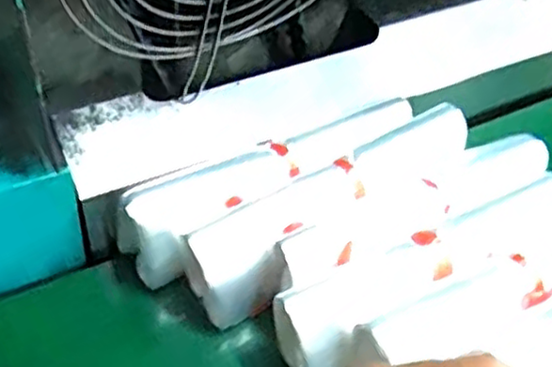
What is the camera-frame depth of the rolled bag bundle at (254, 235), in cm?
44.5
